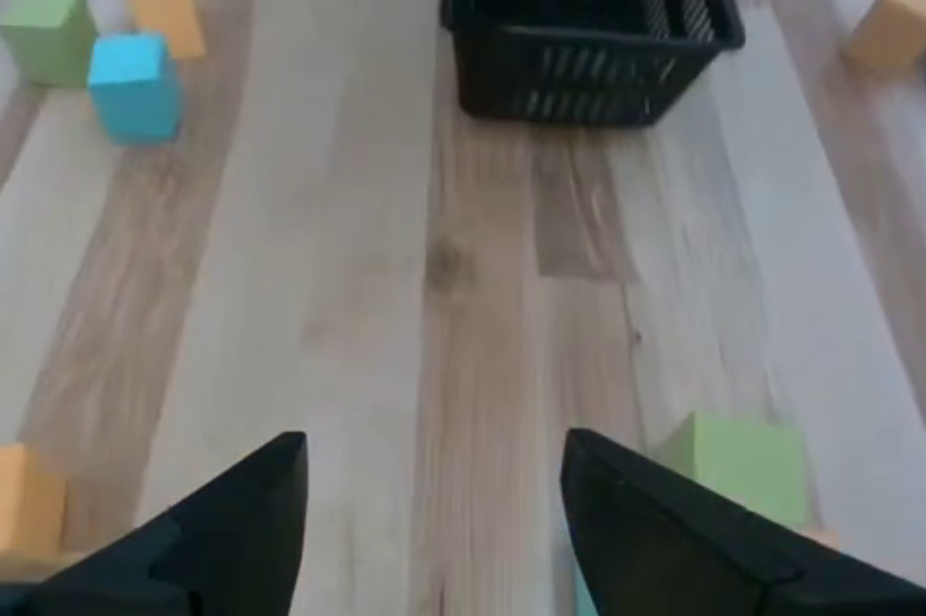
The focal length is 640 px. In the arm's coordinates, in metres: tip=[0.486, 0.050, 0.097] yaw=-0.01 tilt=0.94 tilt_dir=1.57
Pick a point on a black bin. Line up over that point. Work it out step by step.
Black bin: pixel (571, 59)
Spot straight below the gripper: (416, 590)
Offset right in the picture ≈ 0.065 m
Offset up in the picture ≈ 0.190 m
Picture right, in the arm's axes = (cos(yaw), sin(yaw)) = (cos(-0.01), sin(-0.01)) = (1.000, -0.010)
Picture up, in the arm's axes = (-sin(yaw), cos(yaw)) = (0.010, 1.000)
Move = offset right × picture right + offset up × picture up = 0.065 × (1.000, -0.010) + 0.190 × (0.010, 1.000) = (0.067, 0.189) m
Target = tip + move = (0.486, 0.050) + (0.067, 0.189) = (0.553, 0.239) m
Distance to move = √(0.067² + 0.189²) = 0.201 m
Lined up before the move (within 0.02 m)? 0.201 ≥ 0.02, so no
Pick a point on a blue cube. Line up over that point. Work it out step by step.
Blue cube: pixel (136, 85)
Spot straight below the gripper: (416, 590)
Offset right in the picture ≈ -0.110 m
Offset up in the picture ≈ 0.186 m
Picture right, in the arm's axes = (cos(yaw), sin(yaw)) = (cos(-0.01), sin(-0.01)) = (1.000, -0.010)
Picture up, in the arm's axes = (-sin(yaw), cos(yaw)) = (0.010, 1.000)
Move = offset right × picture right + offset up × picture up = -0.110 × (1.000, -0.010) + 0.186 × (0.010, 1.000) = (-0.108, 0.187) m
Target = tip + move = (0.486, 0.050) + (-0.108, 0.187) = (0.378, 0.237) m
Distance to move = √((-0.108)² + 0.187²) = 0.216 m
Lined up before the move (within 0.02 m)? 0.216 ≥ 0.02, so no
